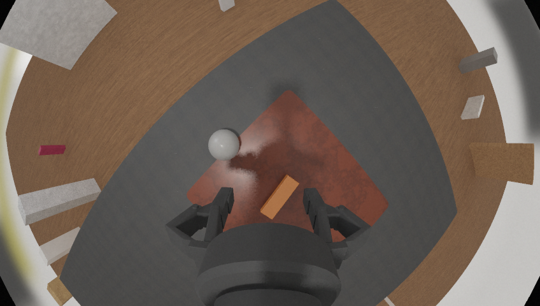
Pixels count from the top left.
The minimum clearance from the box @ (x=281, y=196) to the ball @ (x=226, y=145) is 10.2 centimetres.
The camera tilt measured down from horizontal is 86 degrees.
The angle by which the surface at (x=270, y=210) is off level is 0 degrees.
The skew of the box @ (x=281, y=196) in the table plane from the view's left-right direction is 54 degrees.
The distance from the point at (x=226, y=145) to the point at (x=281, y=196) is 14.2 centimetres.
